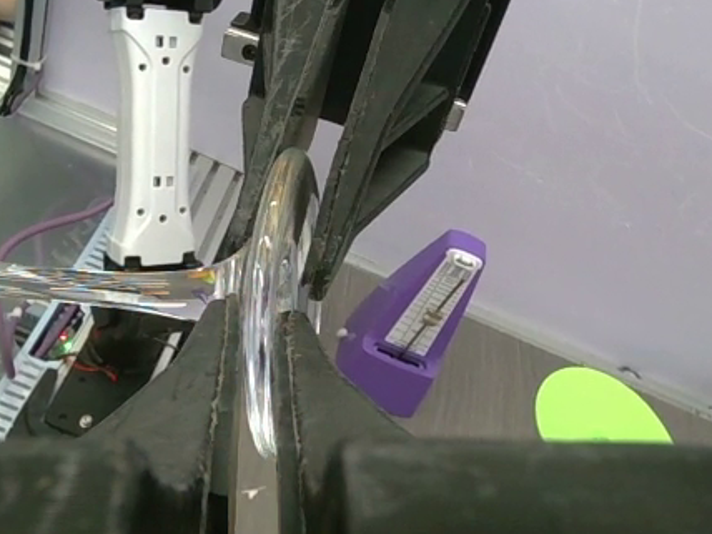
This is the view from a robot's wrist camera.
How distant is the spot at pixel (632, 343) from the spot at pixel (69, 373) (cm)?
I get 71.9 centimetres.
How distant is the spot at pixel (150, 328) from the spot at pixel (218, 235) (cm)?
I get 23.0 centimetres.
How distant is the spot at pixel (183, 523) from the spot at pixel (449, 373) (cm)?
I get 79.5 centimetres.
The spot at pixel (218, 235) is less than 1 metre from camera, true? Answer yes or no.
Yes
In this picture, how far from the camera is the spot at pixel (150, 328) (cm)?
About 60.6 centimetres.
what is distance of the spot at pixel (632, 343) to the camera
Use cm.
99.2 centimetres or so.
